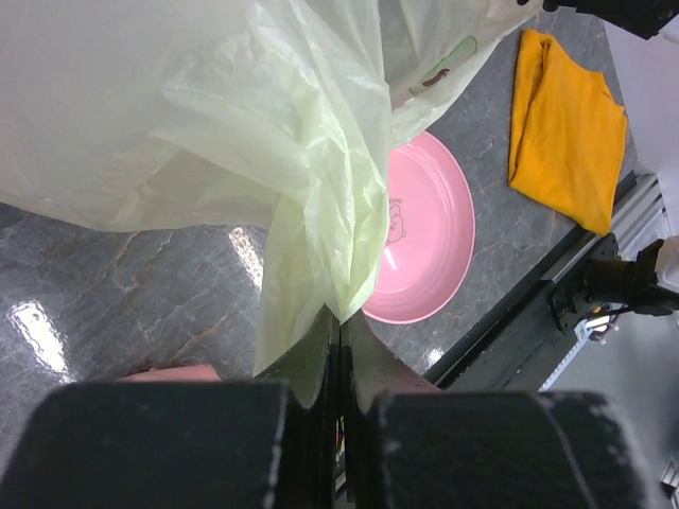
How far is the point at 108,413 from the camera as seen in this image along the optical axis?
0.032m

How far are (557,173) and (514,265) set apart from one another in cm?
15.0

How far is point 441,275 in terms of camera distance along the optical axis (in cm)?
45.7

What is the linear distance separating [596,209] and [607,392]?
0.996 feet

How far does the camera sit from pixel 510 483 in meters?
0.029

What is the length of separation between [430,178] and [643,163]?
57.2 cm

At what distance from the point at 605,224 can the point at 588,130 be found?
0.484 feet

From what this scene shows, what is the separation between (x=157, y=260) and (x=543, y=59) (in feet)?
1.820

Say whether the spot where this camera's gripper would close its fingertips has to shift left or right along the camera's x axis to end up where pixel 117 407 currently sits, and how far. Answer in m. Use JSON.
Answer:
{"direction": "left", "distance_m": 0.016}

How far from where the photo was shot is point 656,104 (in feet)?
2.309

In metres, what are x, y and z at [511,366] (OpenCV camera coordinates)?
(0.218, 0.145, 0.543)

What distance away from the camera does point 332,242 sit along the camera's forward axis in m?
0.135

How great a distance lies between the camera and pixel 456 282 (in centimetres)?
45.3

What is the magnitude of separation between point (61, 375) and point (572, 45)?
756 millimetres

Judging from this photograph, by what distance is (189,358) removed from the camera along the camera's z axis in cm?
33.3

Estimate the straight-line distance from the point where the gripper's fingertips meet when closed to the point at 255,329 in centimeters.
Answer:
23.0

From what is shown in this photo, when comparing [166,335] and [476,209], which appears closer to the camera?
[166,335]

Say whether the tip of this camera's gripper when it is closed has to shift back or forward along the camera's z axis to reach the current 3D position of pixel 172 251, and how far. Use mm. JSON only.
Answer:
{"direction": "forward", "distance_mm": 176}

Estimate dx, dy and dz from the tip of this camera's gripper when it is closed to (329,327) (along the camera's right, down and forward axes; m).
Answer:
(-0.003, 0.001, -0.037)

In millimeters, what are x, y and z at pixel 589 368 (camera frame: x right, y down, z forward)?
(382, 177, 646)

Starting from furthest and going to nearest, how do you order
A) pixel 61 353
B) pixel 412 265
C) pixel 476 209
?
1. pixel 476 209
2. pixel 412 265
3. pixel 61 353

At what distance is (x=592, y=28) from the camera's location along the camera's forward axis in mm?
656

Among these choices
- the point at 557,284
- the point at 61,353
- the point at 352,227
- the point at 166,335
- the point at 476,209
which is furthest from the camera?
the point at 557,284

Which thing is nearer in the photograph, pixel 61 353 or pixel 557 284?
pixel 61 353

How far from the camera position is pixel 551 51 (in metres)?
0.566

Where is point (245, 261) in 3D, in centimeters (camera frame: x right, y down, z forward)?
(-8.6, 0.5, 35.7)

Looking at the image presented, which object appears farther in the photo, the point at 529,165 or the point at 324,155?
the point at 529,165
